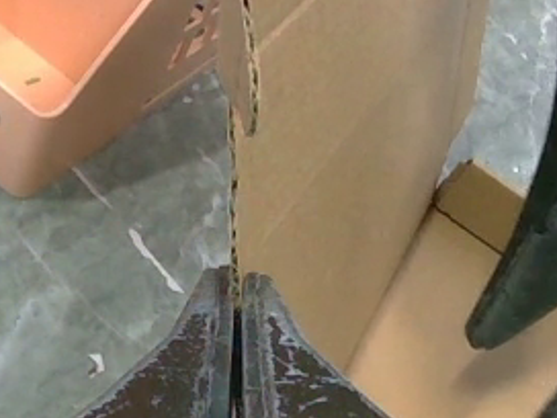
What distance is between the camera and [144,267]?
0.928 feet

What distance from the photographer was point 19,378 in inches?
9.38

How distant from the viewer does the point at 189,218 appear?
306mm

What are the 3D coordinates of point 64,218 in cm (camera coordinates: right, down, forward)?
(-7.6, 0.3, 28.1)

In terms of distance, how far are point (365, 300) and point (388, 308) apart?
0.034 m

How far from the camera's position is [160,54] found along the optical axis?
0.982 ft

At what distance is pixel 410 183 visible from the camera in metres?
0.303

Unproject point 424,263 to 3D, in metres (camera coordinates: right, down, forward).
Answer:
(0.062, 0.023, 0.345)

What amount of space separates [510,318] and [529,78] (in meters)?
0.253

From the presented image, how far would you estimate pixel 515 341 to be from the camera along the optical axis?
0.338 metres

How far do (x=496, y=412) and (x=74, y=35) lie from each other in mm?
217

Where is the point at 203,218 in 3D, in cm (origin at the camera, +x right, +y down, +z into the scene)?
(-2.9, 0.3, 30.9)

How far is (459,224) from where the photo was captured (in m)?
0.371

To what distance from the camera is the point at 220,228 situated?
12.21 inches

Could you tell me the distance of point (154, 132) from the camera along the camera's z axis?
32.6cm

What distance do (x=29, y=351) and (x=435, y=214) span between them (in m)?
0.197

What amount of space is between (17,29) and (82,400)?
0.159 m

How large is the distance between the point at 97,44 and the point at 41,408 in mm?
140
